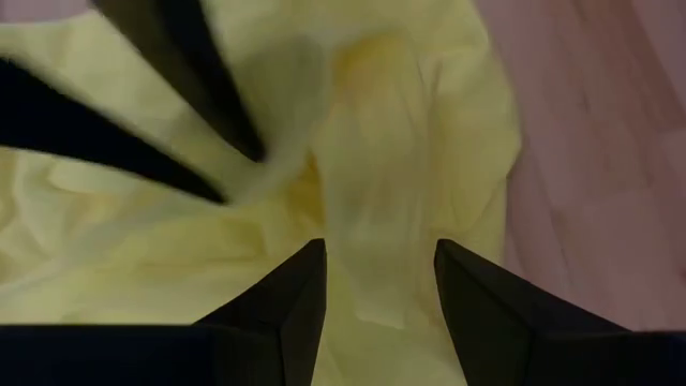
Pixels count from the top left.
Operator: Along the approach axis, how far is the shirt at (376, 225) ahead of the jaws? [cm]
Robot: 4.9
